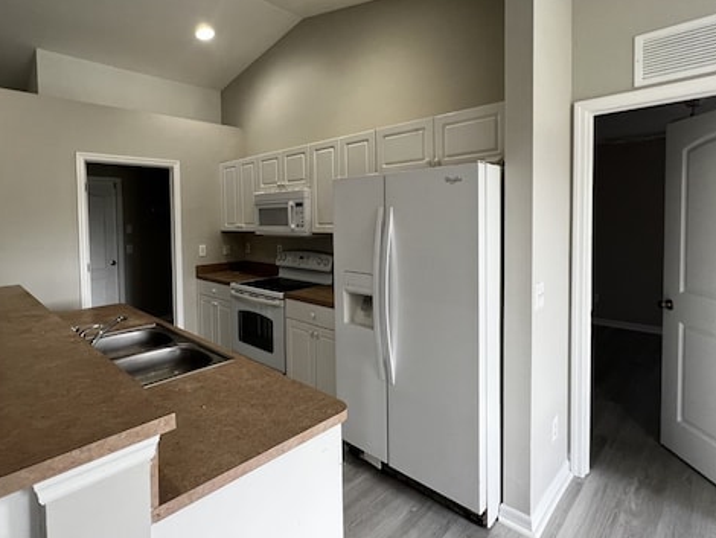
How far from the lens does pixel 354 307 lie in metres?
2.58

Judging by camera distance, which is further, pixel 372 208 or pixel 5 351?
pixel 372 208

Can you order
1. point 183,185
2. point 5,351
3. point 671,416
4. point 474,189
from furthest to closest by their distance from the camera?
1. point 183,185
2. point 671,416
3. point 474,189
4. point 5,351

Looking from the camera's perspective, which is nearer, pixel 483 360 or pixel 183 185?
pixel 483 360

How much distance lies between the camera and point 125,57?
3.63 metres

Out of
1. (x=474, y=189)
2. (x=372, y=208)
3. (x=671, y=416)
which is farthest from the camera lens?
(x=671, y=416)

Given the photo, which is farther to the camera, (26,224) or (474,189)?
(26,224)

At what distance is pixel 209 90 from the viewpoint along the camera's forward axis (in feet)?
15.1

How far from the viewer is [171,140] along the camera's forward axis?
151 inches

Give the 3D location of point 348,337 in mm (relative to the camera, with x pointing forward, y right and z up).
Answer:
(2575, -76, -399)

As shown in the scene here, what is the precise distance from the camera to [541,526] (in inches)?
88.1

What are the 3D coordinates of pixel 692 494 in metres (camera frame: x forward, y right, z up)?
(2.53, 1.72, -1.16)

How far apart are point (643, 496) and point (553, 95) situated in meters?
2.13

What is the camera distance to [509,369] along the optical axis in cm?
216

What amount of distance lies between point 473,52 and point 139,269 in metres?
5.20

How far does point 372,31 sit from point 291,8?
2.49ft

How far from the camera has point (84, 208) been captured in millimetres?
3244

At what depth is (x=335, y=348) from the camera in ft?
8.88

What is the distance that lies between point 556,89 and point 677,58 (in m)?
0.51

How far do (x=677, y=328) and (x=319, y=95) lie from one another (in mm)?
3113

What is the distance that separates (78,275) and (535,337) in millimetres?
3361

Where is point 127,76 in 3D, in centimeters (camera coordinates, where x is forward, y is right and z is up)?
(385, -232, 193)

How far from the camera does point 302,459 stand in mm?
1178
